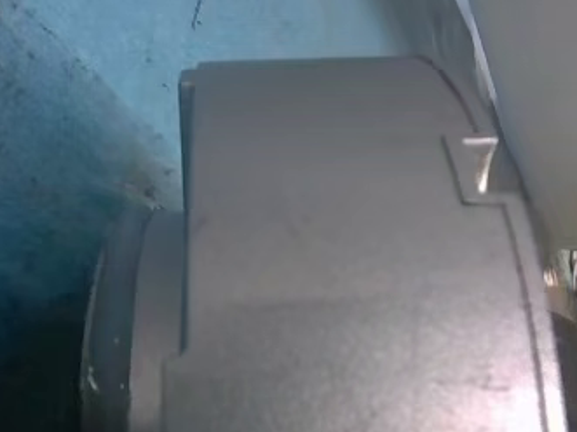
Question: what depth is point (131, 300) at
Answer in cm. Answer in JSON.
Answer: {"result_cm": 8.0}

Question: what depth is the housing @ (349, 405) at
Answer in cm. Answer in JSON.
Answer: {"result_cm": 5.9}

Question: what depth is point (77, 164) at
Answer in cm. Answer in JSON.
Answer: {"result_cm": 11.9}

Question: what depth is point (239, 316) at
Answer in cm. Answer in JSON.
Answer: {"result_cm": 6.0}

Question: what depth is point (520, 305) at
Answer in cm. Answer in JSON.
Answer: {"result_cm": 6.5}

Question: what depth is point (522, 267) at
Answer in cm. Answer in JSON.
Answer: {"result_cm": 6.7}

